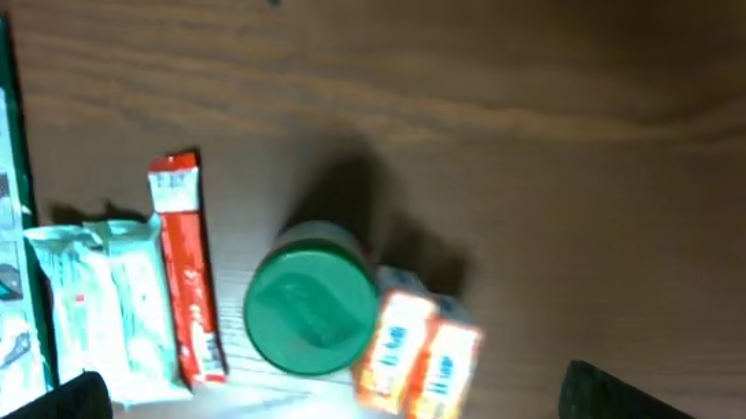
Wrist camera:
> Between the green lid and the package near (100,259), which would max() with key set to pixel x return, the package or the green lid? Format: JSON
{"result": "the green lid"}
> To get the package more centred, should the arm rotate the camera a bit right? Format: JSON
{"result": "no"}
